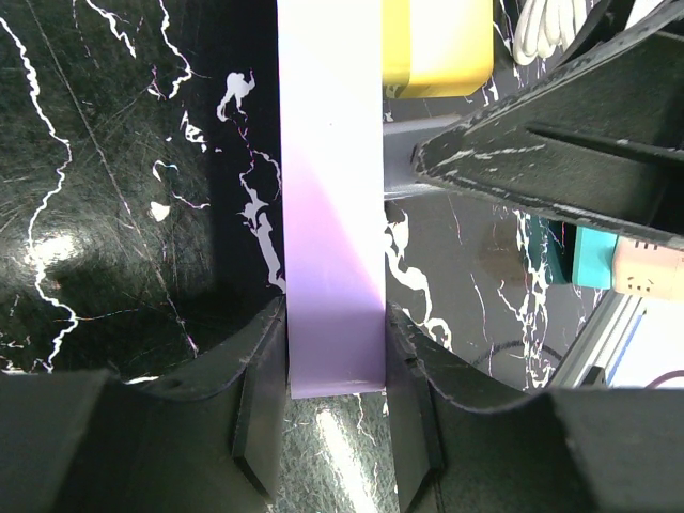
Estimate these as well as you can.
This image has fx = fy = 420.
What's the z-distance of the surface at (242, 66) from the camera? The camera is separated from the surface at (242, 66) by 15.6 centimetres.
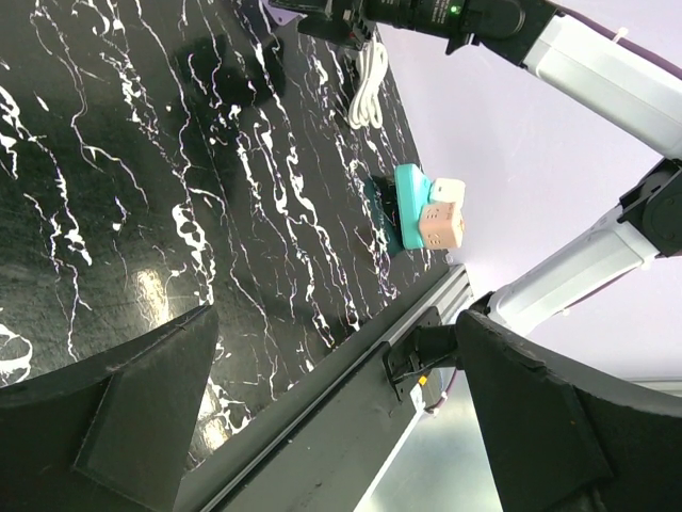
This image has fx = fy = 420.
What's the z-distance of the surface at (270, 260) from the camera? The camera is separated from the surface at (270, 260) by 43.5 centimetres.
